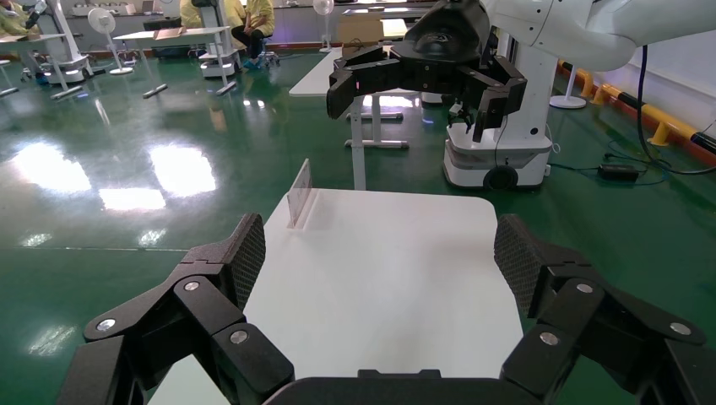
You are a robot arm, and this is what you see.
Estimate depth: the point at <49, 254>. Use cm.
That's 178.3 cm.
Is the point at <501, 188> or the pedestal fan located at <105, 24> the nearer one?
I'd say the point at <501, 188>.
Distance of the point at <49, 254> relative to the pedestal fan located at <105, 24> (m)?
Estimated: 3.039 m.
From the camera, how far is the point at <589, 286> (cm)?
The depth is 10.5 cm.
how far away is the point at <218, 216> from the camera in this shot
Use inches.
The depth is 82.9 in.
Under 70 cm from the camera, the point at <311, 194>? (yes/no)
No.
